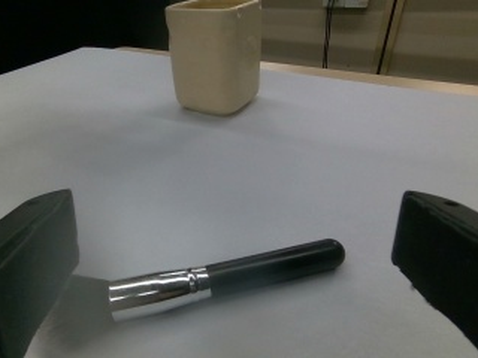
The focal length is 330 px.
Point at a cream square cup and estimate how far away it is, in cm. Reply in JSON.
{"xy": [214, 26], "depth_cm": 30.1}
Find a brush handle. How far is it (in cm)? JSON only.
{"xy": [283, 264], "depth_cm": 17.6}
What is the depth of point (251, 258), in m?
0.180
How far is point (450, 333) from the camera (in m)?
0.153
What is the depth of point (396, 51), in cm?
131.3
